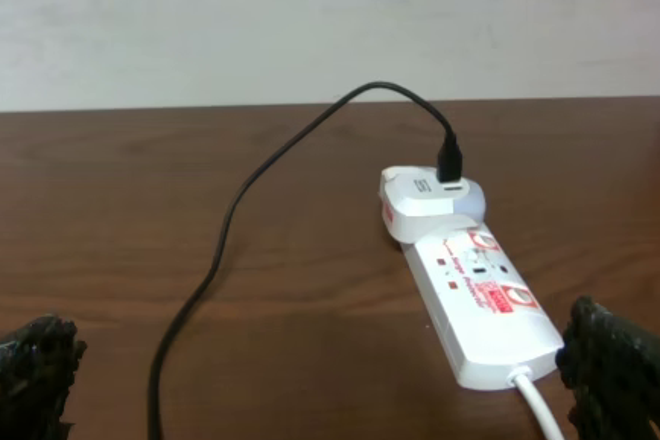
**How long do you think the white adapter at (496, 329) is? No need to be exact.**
6 in.

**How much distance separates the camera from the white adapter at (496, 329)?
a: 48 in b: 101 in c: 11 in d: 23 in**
c

